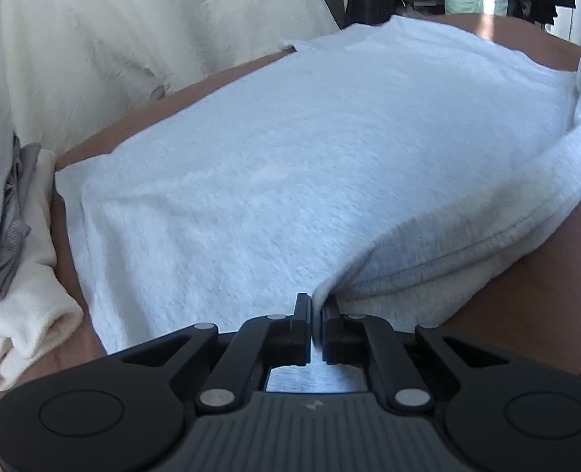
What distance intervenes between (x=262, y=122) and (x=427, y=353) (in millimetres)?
326

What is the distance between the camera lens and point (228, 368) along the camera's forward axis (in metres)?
0.07

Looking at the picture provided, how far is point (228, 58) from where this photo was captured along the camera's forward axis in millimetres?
671

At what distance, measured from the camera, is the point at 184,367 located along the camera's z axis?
0.07 metres

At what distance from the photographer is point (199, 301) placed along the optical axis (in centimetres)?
24.2

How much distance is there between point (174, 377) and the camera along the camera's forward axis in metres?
0.07

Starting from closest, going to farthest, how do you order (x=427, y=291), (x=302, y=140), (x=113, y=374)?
(x=113, y=374) < (x=427, y=291) < (x=302, y=140)

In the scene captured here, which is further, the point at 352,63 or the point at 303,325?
the point at 352,63

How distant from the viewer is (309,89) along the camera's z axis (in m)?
0.38

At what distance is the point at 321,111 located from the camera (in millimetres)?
346

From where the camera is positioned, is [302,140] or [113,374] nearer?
[113,374]

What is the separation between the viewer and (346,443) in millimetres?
50

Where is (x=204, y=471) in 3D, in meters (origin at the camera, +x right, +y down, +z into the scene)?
(-0.015, 0.038, 0.043)

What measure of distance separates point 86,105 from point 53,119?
8.9 cm

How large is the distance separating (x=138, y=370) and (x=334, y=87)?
0.38m

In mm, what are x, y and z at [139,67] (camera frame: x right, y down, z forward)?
(-320, -348, 576)

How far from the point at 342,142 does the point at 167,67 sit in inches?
19.26

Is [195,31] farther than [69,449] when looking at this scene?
Yes

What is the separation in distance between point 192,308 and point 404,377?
200 mm

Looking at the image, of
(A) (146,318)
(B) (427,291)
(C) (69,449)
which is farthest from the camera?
(A) (146,318)

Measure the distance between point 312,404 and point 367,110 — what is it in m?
0.33

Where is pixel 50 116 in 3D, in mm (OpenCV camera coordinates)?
(-543, -265, 561)

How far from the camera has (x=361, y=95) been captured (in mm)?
351
